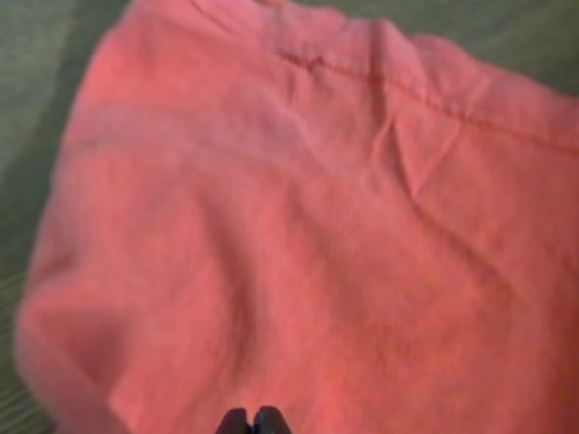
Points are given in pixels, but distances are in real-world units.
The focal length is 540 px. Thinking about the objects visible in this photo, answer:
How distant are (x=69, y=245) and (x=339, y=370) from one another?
0.082 m

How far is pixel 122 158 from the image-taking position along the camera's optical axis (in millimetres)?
155

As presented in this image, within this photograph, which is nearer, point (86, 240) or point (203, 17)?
point (86, 240)

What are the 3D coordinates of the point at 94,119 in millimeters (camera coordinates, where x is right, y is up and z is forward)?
(-59, 29, 159)

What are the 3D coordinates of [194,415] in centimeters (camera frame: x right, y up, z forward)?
(-2.5, -5.2, 13.6)

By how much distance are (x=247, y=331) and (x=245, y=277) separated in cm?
1.5

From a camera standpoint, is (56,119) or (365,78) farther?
(365,78)

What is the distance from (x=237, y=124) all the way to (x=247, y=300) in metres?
0.056

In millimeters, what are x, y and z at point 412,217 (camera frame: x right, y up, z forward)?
(38, 0, 169)

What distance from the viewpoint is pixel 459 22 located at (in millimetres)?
195

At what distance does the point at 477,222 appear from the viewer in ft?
0.567

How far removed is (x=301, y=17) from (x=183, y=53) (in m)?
0.042

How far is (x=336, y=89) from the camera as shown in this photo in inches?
7.07

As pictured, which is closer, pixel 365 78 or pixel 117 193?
pixel 117 193

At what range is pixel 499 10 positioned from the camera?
200 millimetres

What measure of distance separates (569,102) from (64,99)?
16.9cm

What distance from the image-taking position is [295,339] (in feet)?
0.484

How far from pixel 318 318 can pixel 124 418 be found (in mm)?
59

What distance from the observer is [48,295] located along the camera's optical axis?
137 millimetres

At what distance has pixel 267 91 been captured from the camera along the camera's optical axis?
17.5cm

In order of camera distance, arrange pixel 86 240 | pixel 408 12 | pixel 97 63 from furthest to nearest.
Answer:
pixel 408 12 > pixel 97 63 > pixel 86 240

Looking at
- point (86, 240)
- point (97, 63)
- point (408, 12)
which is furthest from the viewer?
point (408, 12)

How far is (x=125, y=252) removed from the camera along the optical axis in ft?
0.478
